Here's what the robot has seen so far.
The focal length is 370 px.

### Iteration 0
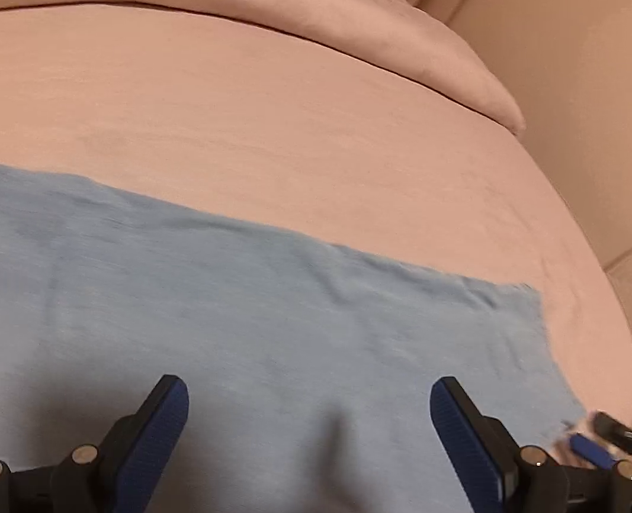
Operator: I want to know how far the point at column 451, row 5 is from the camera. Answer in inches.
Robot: About 46.6 inches
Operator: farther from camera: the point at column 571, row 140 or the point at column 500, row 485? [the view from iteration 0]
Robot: The point at column 571, row 140
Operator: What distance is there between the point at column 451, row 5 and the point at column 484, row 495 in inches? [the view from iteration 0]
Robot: About 65.5 inches

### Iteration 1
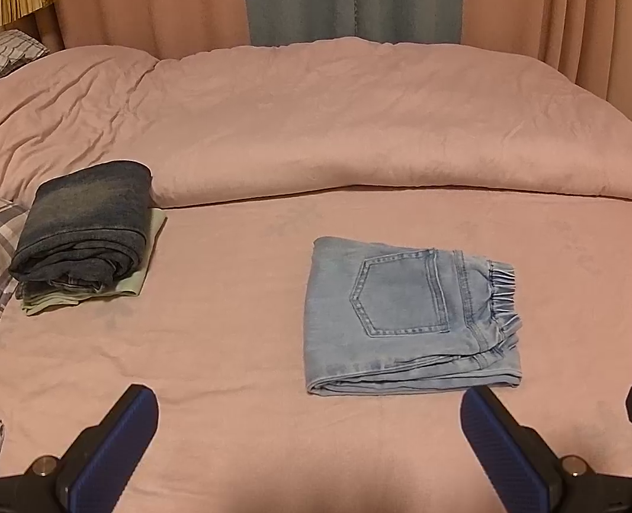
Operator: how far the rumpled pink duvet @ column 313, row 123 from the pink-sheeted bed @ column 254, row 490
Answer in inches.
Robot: About 22.3 inches
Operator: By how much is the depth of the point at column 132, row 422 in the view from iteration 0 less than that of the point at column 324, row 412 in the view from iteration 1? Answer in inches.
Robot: 9.9 inches
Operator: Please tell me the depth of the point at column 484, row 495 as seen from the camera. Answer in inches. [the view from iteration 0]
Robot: About 2.5 inches
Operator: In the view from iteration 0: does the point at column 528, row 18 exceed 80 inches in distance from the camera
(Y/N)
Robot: N
